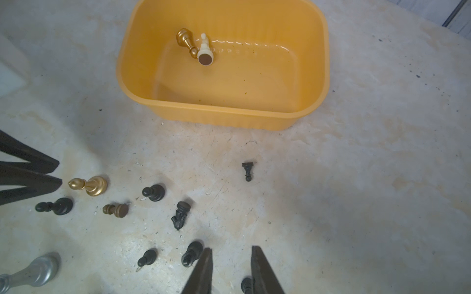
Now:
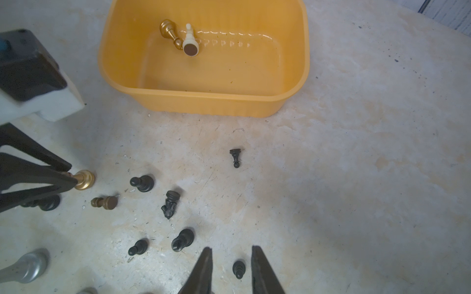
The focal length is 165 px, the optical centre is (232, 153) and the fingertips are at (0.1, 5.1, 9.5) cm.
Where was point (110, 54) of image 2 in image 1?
[128, 64]
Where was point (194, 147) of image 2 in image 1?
[206, 157]
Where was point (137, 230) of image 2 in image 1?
[146, 239]
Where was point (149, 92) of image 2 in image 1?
[163, 104]
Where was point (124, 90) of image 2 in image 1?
[139, 101]
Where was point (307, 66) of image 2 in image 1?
[327, 83]
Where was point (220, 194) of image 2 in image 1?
[230, 207]
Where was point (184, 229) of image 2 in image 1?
[193, 241]
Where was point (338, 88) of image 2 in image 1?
[356, 103]
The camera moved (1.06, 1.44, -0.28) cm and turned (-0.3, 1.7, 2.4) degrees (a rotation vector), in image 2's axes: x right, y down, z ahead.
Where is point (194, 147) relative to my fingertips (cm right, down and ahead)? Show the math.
Match in image 1: (206, 157)
Lens distortion: small
With the camera's turn undone = (206, 157) rotated by (0.3, -1.7, -2.4) degrees = (201, 157)
Disparity in y = 157 - 147 = 10 px
Pixels from centre = 157 - 153 = 4 px
Depth = (focal length * move down - pixels from centre * move ahead) / disparity = (165 * 1.44 - 4 * (-0.28)) / 10 = (237.6 - (-1.12)) / 10 = 238.72 / 10 = 23.9 cm
Right of the camera = (x - centre x) * depth / focal length = (194 - 232) * 23.9 / 165 = -5.5 cm
Down from the camera = (y - centre y) * depth / focal length = (147 - 153) * 23.9 / 165 = -0.9 cm
Offset = (right, down, depth) - fingertips = (-5.5, -0.9, 23.9) - (0.1, 5.1, 9.5) = (-5.6, -6.0, 14.4) cm
Would closing now pinch that exact spot? no
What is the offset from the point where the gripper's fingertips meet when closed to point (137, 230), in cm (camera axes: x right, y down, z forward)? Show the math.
Match in image 1: (146, 239)
Lens distortion: small
With the camera's turn undone = (146, 239) rotated by (0.3, -1.7, -2.4) degrees = (144, 243)
Disparity in y = 243 - 230 = 13 px
Pixels from centre = 243 - 153 = 90 px
Depth = (focal length * move down - pixels from centre * move ahead) / disparity = (165 * 1.44 - 90 * (-0.28)) / 13 = (237.6 - (-25.2)) / 13 = 262.8 / 13 = 20.2 cm
Right of the camera ~ -11.7 cm
Down from the camera ~ 8.8 cm
Offset = (right, down, depth) - fingertips = (-11.7, 8.8, 20.2) - (0.1, 5.1, 9.5) = (-11.8, 3.7, 10.7) cm
Would closing now pinch that exact spot? no
